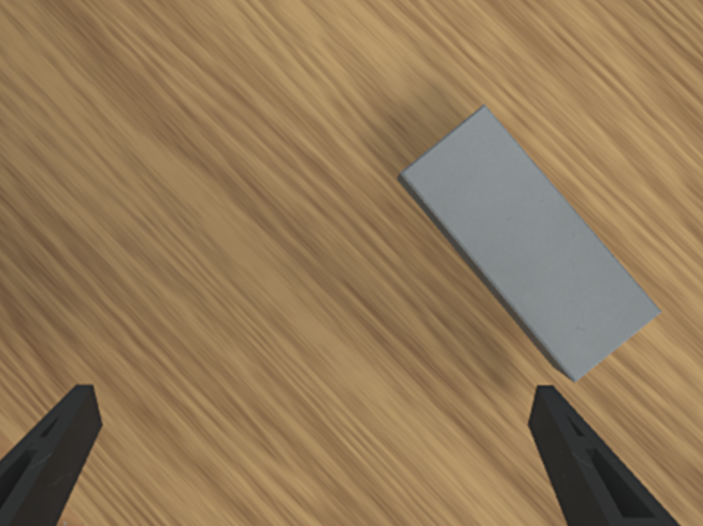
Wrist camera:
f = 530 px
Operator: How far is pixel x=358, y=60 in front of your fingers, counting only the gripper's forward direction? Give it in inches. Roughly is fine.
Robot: Estimated 2 in.
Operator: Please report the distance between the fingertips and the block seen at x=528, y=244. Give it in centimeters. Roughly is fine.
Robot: 7 cm from the fingertips.
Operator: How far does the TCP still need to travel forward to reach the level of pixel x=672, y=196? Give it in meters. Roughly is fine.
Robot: About 0.03 m along the axis.
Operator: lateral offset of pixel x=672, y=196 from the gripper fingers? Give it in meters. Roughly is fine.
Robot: That's 0.10 m right.
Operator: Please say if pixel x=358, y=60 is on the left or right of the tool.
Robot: That's right.
